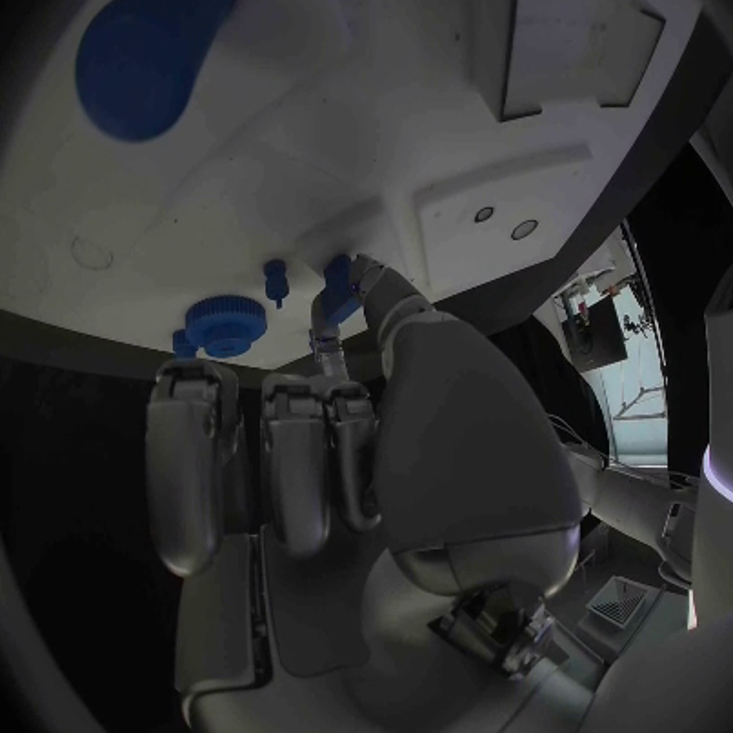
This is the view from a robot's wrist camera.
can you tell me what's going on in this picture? a dark grey robot hand is pinching a small blue part over a pale surface with a few other blue parts on it.
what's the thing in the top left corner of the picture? it's a smooth, rounded blue object, only partly in view.
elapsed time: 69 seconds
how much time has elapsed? 69 seconds have elapsed.
Between pixel (228, 186) and the small blue peg at (337, 288), what's the distance? The small blue peg at (337, 288) lies at a distance from pixel (228, 186) of about 73 mm.
Which one is closer to the lens, pixel (568, 268) or pixel (202, 244), in this image? Between pixel (202, 244) and pixel (568, 268), the nearer to the camera turns out to be pixel (202, 244).
Estimate the camera's range to the small blue peg at (337, 288). The range from the camera to the small blue peg at (337, 288) is 136 mm.
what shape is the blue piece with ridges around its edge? it's round like a disc, with little teeth all the way around.
